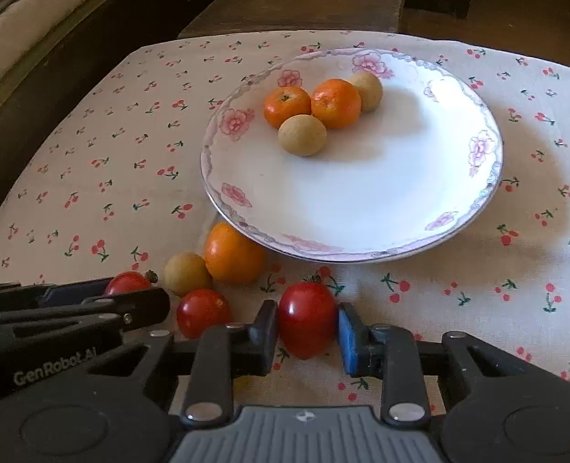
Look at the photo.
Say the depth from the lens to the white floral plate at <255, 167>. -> Approximately 22.1 centimeters.
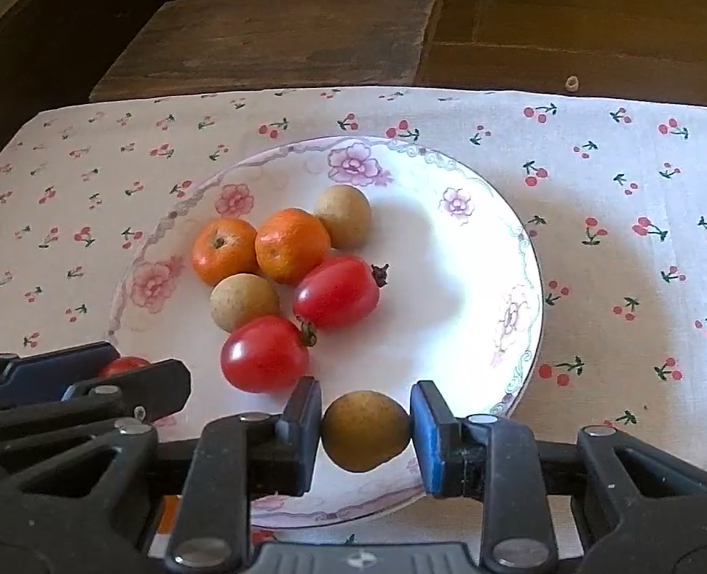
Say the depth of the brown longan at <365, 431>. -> Approximately 12.0 centimeters.
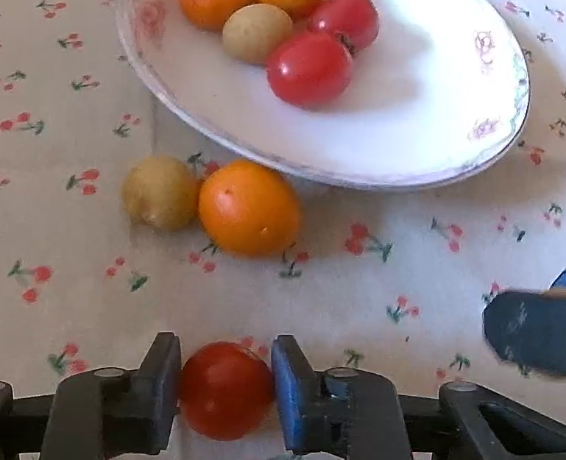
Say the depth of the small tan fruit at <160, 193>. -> Approximately 17.9 centimeters.
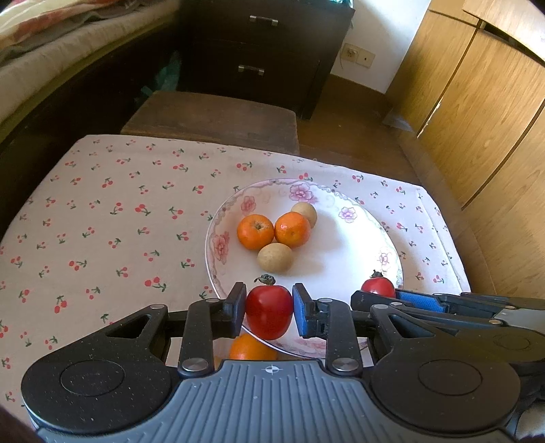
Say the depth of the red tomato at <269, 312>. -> Approximately 13.4 centimeters.
